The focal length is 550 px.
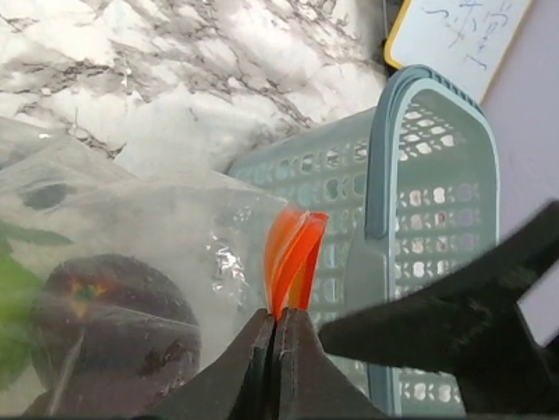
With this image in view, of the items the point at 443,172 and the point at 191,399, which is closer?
the point at 191,399

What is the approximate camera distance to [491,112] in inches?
33.78

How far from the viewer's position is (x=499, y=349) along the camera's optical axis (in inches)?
9.30

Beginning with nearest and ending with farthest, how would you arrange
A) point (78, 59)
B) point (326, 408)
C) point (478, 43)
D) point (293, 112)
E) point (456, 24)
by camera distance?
point (326, 408) → point (78, 59) → point (293, 112) → point (456, 24) → point (478, 43)

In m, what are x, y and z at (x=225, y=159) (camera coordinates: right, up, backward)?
(-0.045, 0.041, -0.461)

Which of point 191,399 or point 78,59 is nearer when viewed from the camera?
point 191,399

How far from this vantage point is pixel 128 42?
40.1 centimetres

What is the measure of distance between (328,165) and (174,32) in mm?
168

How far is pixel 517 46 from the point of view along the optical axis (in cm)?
83.9

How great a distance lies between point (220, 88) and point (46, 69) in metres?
0.151

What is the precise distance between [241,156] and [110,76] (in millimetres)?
118

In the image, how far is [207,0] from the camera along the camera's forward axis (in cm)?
46.6

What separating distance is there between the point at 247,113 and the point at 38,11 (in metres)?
0.186

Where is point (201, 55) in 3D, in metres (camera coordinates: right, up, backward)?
(-0.062, 0.124, -0.454)

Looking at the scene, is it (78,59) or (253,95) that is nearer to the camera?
(78,59)

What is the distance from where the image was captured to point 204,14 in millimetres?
461

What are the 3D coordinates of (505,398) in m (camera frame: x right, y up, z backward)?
(0.097, -0.081, -0.225)

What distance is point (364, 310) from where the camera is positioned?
239 mm

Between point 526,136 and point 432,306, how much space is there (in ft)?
2.236

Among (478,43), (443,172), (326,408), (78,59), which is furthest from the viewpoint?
(478,43)

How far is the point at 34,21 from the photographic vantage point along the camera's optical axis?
348mm

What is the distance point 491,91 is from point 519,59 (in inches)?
2.37

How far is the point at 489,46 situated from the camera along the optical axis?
2.615 feet
